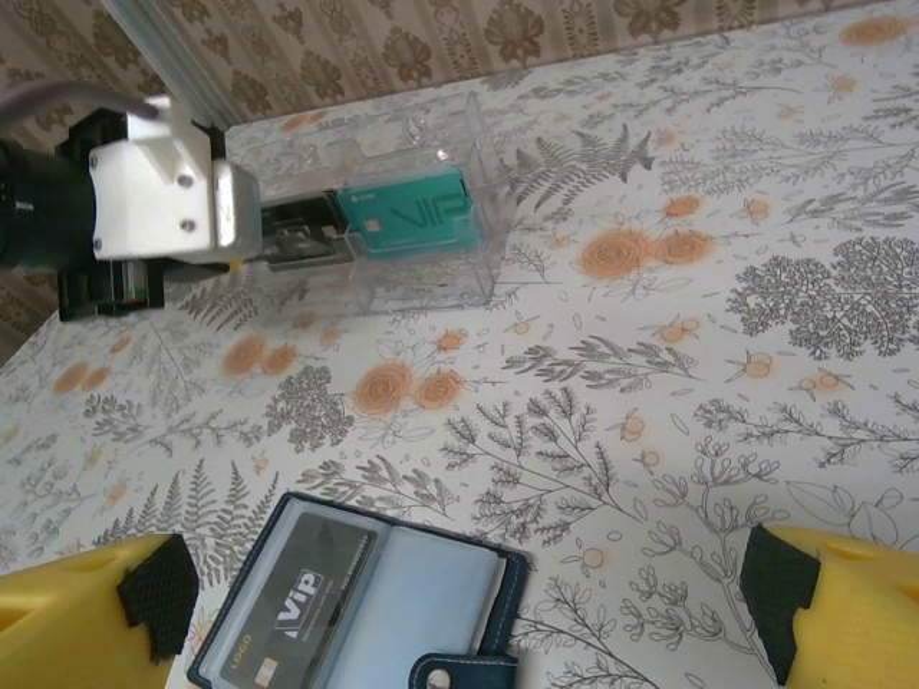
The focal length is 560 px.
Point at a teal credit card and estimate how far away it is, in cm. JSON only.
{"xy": [412, 216], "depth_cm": 37.9}
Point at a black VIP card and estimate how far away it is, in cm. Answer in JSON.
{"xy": [282, 645], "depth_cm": 26.6}
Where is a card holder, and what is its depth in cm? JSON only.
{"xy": [253, 653], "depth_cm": 26.9}
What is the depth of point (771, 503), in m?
0.236
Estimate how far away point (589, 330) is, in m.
0.330
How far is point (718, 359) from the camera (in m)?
0.287
